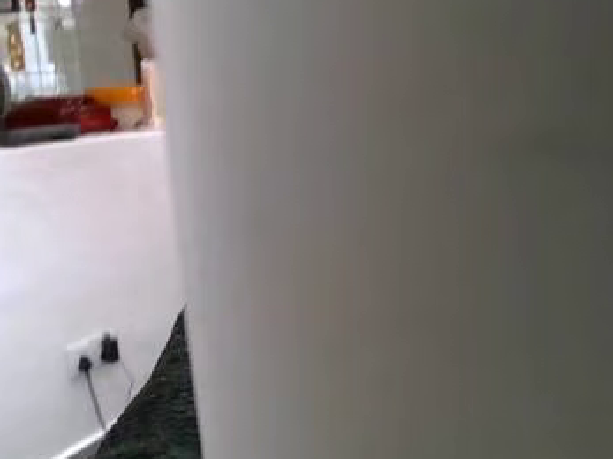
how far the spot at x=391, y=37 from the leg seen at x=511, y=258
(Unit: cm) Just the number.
1.6
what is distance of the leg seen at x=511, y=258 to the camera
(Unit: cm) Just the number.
4.4
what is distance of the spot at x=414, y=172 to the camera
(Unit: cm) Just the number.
4.3
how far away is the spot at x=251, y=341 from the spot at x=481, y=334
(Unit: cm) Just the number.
2.1
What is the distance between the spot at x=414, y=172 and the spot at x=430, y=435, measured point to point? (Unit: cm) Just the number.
2.0
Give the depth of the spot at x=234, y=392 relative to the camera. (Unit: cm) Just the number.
6.1
